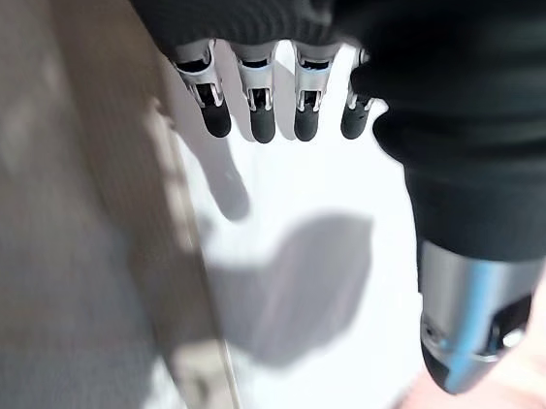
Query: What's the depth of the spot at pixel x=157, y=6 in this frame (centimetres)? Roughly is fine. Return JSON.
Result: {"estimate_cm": 7}
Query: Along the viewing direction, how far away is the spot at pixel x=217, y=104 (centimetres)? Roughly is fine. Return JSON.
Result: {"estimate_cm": 15}
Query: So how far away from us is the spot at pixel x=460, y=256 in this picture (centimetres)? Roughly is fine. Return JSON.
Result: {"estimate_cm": 7}
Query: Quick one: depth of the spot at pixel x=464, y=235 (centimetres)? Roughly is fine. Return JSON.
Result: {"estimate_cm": 6}
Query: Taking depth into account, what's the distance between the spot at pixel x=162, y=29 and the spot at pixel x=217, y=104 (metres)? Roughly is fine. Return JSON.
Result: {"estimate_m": 0.07}
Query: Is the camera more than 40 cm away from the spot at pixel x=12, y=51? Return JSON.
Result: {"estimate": false}
